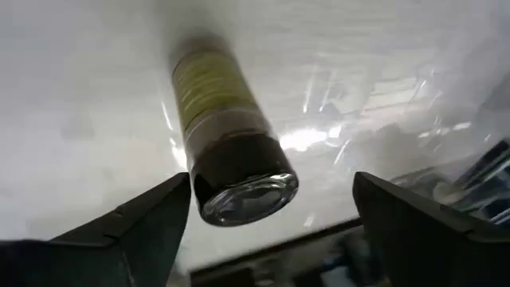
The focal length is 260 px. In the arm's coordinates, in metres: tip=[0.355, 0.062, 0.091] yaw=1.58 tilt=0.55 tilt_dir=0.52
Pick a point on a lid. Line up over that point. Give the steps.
Lid: pixel (242, 187)
Going straight down, the gripper lands at: (277, 187)
Offset right in the image ≈ -0.015 m
Offset up in the image ≈ 0.012 m
Image right, in the arm's axes = (cos(yaw), sin(yaw)) = (cos(1.58), sin(1.58)) = (-0.009, 1.000)
Image up, in the arm's axes = (-sin(yaw), cos(yaw)) = (-1.000, -0.009)
Move = offset right * image right + offset up * image up = -0.015 * (-0.009, 1.000) + 0.012 * (-1.000, -0.009) = (-0.012, -0.015) m
Target = tip + move = (0.355, 0.062) + (-0.012, -0.015) = (0.343, 0.047) m
Length of the move = sqrt((-0.012)^2 + (-0.015)^2) = 0.019 m
Already lined up (within 0.02 m)? 0.019 < 0.02, so yes
